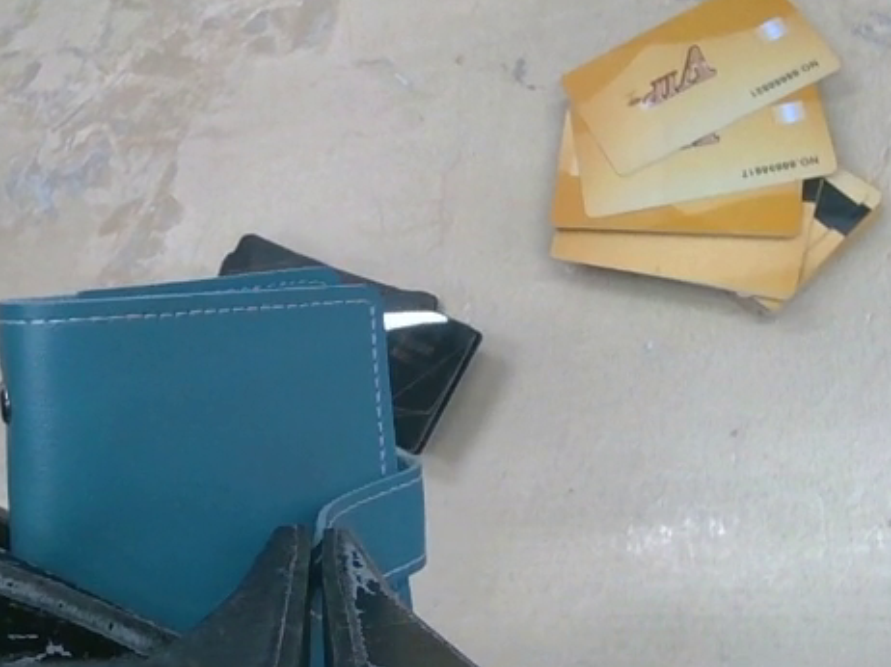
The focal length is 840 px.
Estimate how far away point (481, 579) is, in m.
0.323
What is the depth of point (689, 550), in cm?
29.9
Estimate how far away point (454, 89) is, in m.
0.373
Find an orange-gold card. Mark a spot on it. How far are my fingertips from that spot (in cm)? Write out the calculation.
Where the fingertips would meet: at (321, 559), depth ~ 14.8 cm
Orange-gold card: at (739, 51), depth ~ 31.3 cm
Ahead = object depth - fingertip depth = 31.3 - 14.8 = 16.5 cm
Right of the fingertips ~ 15.6 cm
Down from the fingertips ~ -16.2 cm
Straight-line distance = sqrt(ahead**2 + right**2 + down**2) = sqrt(16.5**2 + 15.6**2 + (-16.2)**2) = 27.9 cm
